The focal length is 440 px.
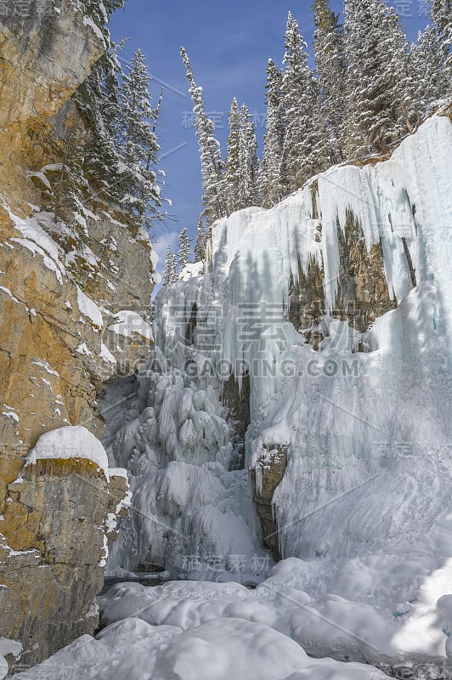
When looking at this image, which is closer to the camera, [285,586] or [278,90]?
[285,586]

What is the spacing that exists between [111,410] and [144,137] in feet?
36.0

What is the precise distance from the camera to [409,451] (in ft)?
35.2

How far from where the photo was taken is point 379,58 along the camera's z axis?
1786 cm

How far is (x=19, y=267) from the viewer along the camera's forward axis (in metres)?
7.09

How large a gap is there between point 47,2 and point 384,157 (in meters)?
11.0

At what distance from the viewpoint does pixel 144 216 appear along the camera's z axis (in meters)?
11.8

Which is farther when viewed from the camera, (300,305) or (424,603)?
(300,305)

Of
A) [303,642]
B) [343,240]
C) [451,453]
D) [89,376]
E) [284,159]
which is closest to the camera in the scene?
[303,642]

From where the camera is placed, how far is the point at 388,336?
12555 mm

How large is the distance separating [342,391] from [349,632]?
7036mm

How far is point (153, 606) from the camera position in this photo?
8.19 metres

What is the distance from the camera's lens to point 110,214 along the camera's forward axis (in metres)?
10.7

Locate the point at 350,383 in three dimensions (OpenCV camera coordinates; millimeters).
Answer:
(3543, 1246, 12641)

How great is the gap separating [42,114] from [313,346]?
9.84m

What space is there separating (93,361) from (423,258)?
934 centimetres

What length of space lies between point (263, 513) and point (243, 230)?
34.5ft

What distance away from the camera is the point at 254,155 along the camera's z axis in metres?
27.8

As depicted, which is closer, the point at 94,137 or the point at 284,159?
the point at 94,137

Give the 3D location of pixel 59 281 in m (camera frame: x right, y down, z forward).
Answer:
(-2.94, -1.02, 7.81)

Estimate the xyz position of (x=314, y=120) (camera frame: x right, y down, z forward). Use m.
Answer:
(4.21, -10.43, 21.08)

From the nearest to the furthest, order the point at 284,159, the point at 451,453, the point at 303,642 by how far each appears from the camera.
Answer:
the point at 303,642
the point at 451,453
the point at 284,159

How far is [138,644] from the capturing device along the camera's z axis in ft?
19.8
